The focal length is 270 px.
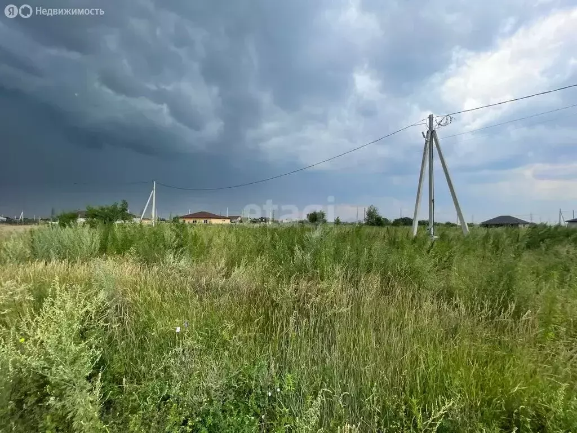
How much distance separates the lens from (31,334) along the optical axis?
2.10 m

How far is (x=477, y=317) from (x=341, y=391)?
69.6 inches

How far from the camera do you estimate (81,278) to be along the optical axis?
3.56m

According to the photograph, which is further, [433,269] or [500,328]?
[433,269]

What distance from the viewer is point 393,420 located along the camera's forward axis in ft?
5.55

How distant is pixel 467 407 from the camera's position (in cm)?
169

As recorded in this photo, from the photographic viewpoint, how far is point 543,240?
8242 millimetres

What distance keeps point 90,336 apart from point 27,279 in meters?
2.25

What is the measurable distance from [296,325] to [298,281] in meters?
1.16

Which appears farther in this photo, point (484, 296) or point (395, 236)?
point (395, 236)

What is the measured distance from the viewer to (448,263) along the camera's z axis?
4.64m

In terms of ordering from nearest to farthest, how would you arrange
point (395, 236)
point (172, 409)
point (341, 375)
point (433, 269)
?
point (172, 409) → point (341, 375) → point (433, 269) → point (395, 236)

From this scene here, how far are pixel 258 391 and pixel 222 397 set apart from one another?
0.78ft

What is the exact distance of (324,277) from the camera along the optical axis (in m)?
3.75

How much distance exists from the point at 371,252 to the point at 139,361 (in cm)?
374

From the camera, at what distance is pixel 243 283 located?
147 inches

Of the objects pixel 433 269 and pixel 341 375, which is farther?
pixel 433 269

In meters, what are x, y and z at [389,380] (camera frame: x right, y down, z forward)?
(0.71, 1.16, 1.94)

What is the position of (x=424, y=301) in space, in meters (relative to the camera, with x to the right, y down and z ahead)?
(1.53, 0.95, 3.09)

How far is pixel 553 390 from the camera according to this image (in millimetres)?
1776

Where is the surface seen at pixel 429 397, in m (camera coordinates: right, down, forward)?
(0.92, 1.18, 1.80)

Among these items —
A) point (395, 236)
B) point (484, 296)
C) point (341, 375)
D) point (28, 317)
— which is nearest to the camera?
point (341, 375)

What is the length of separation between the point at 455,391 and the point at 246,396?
132cm
